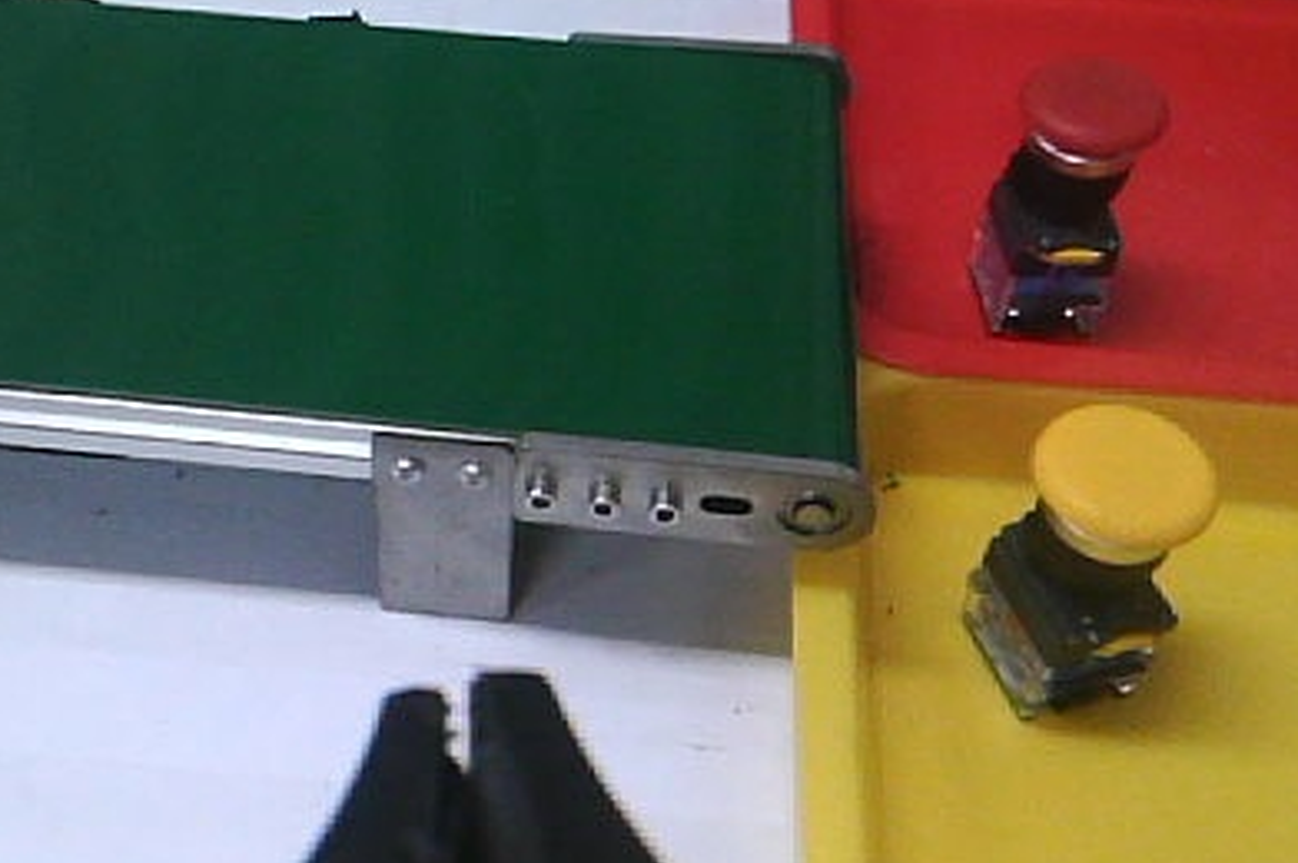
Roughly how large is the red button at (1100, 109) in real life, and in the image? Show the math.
Physical size ≈ 3.6 cm
Edges: (1024, 109), (1166, 109)
Size in pixels = 1166 - 1024 = 142 px
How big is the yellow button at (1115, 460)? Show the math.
Physical size ≈ 3.6 cm
Edges: (1088, 406), (1161, 551)
Size in pixels = √((1161 - 1088)² + (551 - 406)²) = 162 px
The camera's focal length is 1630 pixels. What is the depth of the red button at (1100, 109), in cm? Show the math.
Depth = focal length · physical size / size in pixels = 1630 · 3.6 / 142 = 41.3 cm
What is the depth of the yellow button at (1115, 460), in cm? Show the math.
Depth = focal length · physical size / size in pixels = 1630 · 3.6 / 162 = 36.2 cm
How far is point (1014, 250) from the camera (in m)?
0.462
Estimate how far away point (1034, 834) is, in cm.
37.5
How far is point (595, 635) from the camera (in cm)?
41.4
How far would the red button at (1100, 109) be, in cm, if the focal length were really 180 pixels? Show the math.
Depth = focal length · physical size / size in pixels = 180 · 3.6 / 142 = 4.6 cm
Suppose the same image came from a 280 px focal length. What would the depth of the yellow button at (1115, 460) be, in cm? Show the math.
Depth = focal length · physical size / size in pixels = 280 · 3.6 / 162 = 6.2 cm
